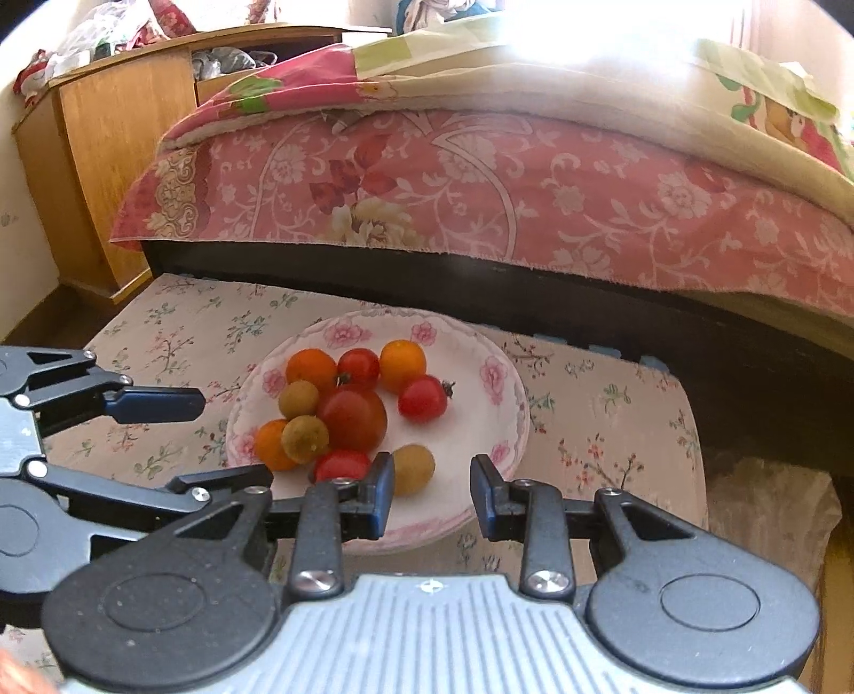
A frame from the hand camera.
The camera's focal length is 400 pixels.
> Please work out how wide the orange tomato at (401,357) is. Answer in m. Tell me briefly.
Maybe 0.030 m.
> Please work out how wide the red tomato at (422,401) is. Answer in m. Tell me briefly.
Maybe 0.029 m.
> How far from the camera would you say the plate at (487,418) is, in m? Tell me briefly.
Maybe 0.244 m.
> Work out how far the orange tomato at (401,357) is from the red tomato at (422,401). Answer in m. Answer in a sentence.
It's about 0.033 m.
